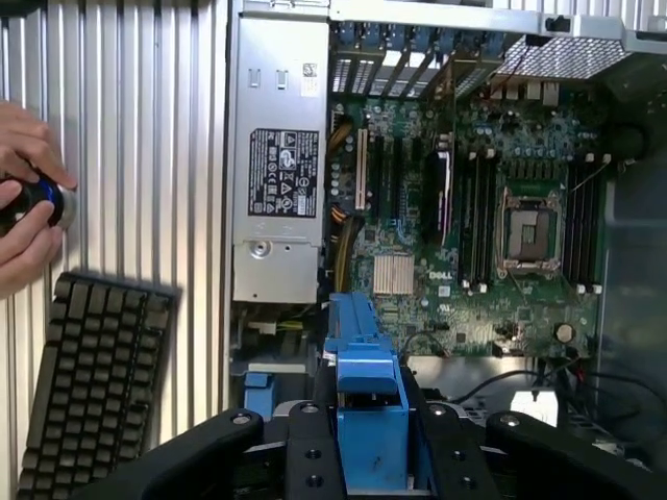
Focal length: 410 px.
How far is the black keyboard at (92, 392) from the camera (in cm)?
42.8
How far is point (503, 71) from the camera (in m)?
0.411
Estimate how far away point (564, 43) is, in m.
0.323
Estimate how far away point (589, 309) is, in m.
0.481
